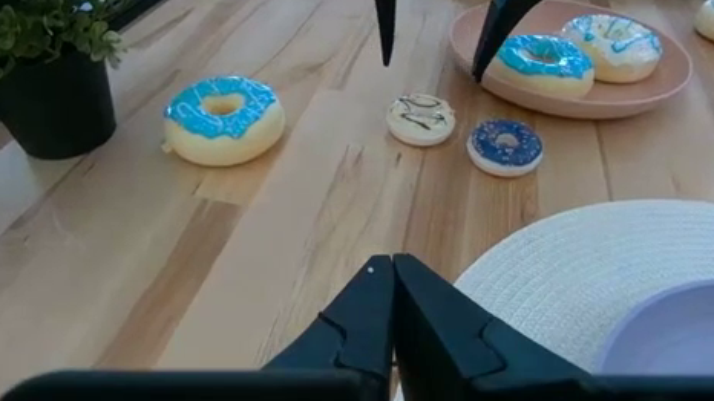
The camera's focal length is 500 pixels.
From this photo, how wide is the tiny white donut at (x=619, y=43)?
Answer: around 65 mm
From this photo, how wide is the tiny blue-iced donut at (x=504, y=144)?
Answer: around 47 mm
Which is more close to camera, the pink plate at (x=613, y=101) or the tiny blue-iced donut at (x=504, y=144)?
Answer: the tiny blue-iced donut
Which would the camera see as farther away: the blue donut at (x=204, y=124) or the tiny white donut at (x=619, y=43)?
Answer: the tiny white donut
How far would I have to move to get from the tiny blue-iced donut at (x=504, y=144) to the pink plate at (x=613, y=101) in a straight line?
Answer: around 123 mm
